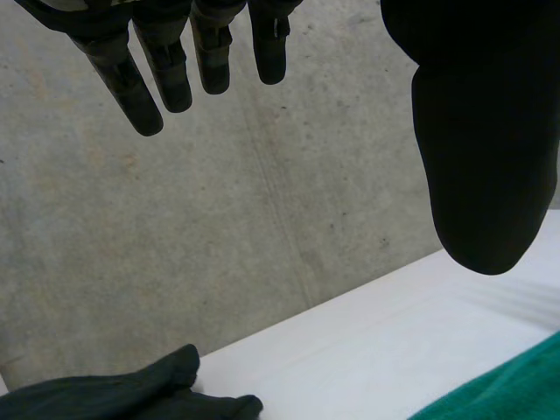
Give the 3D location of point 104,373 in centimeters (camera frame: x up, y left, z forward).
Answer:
(-30.2, 33.2, 64.1)

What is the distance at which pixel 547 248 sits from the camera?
2.136ft

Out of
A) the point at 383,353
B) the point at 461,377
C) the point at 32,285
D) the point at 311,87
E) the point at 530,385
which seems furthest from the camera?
the point at 311,87

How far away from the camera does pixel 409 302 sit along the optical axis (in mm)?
622

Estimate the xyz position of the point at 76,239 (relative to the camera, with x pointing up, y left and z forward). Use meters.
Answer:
(-0.048, 0.373, 0.623)

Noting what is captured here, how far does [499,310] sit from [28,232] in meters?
0.784

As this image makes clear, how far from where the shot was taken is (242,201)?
27.63 inches

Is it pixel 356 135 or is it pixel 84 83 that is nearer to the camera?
pixel 84 83

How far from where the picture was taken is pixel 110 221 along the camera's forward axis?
2.088ft

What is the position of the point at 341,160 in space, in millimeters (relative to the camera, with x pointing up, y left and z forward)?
(116, -134, 759)

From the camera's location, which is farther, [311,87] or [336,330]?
[311,87]

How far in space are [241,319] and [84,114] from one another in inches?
19.48

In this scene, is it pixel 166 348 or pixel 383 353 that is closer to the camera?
pixel 383 353

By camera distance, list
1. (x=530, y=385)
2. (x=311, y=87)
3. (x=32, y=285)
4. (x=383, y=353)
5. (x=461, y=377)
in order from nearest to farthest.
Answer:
1. (x=530, y=385)
2. (x=461, y=377)
3. (x=383, y=353)
4. (x=32, y=285)
5. (x=311, y=87)

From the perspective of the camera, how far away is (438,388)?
394 mm

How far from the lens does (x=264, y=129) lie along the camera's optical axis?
71.0cm

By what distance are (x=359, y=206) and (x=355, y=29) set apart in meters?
0.395

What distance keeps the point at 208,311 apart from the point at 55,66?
1.751 feet

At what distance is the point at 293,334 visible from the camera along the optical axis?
2.132ft

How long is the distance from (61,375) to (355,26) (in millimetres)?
921

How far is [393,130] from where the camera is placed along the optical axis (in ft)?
2.593

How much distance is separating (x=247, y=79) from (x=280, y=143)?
0.145 metres

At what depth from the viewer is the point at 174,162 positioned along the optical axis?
66.3cm
